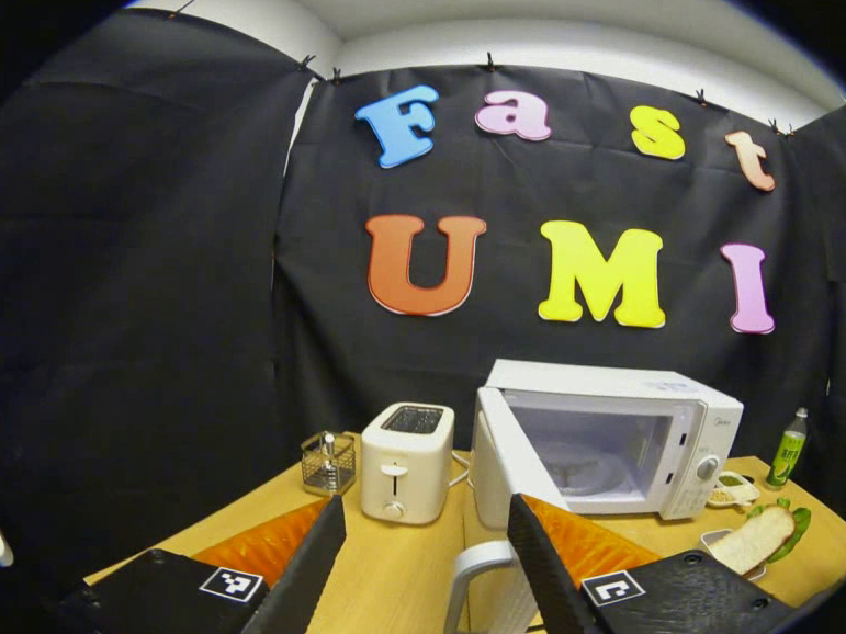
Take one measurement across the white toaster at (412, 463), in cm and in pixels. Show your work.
Real span ≈ 11.6 cm
Edge pixels: (362, 459), (450, 466)
Span in pixels = sqrt((450 - 362)^2 + (466 - 459)^2) = 88 px
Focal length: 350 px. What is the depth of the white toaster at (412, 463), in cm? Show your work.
Depth = focal length * real span / span in pixels = 350 * 11.6 / 88 = 46.1 cm
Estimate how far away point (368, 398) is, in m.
0.856
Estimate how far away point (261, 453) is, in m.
0.792
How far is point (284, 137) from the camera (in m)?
0.710
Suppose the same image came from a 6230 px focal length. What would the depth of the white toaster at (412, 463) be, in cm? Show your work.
Depth = focal length * real span / span in pixels = 6230 * 11.6 / 88 = 821.2 cm
